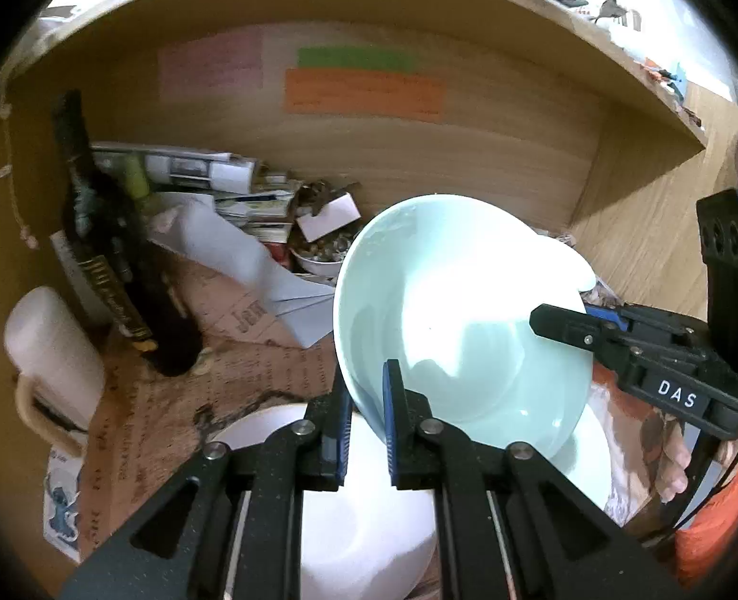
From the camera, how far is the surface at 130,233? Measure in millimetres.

171 millimetres

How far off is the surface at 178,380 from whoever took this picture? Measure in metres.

0.255 metres

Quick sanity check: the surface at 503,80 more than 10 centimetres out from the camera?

yes

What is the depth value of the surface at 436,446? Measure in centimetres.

7.0 centimetres

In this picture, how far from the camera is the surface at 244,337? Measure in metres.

0.280 metres

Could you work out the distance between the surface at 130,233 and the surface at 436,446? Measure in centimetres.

24.9 centimetres

